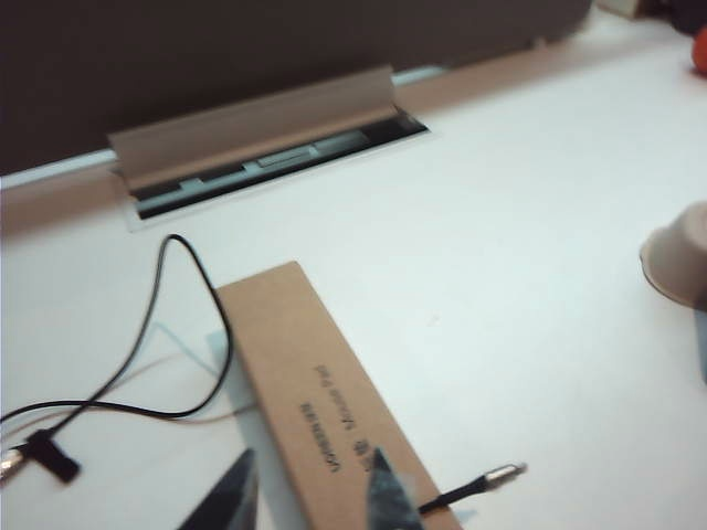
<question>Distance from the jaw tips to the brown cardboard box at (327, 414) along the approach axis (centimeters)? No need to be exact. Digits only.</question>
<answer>15</answer>
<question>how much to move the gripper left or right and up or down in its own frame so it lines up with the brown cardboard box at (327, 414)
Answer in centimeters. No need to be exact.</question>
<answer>left by 1 / down by 14</answer>
